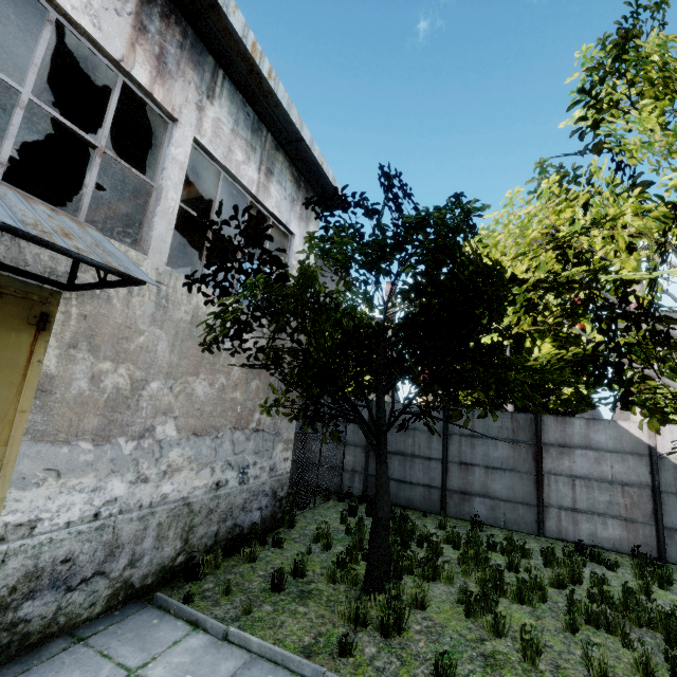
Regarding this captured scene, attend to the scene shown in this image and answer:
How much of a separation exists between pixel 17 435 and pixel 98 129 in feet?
29.4

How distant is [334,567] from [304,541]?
2025 millimetres

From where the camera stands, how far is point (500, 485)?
11.2 metres

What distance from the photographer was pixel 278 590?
5949 mm

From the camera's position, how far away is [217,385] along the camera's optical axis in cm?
696

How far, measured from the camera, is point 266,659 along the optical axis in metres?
4.39

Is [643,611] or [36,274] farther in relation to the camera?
[643,611]

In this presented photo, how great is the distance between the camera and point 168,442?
5910 mm

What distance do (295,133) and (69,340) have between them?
23.3ft

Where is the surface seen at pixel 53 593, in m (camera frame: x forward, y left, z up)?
(4.35, 3.66, -3.28)

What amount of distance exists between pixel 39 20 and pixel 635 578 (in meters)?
17.6

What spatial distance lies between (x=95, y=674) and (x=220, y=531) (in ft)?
10.4

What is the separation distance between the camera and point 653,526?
955 centimetres

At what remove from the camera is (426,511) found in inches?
470

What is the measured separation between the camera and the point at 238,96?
7512mm

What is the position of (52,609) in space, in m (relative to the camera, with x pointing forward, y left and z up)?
(4.34, 3.67, -3.48)

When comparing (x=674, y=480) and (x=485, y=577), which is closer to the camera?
(x=485, y=577)

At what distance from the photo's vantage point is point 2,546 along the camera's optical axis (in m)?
3.90

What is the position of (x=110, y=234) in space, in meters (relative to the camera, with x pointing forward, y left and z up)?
(12.46, 8.39, 3.84)

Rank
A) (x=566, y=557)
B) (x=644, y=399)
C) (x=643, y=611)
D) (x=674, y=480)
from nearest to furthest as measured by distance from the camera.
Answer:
(x=644, y=399)
(x=643, y=611)
(x=566, y=557)
(x=674, y=480)

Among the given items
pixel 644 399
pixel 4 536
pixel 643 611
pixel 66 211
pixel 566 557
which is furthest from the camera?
pixel 66 211

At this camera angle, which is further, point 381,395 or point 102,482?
point 381,395

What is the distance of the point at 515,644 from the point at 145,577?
5.93m
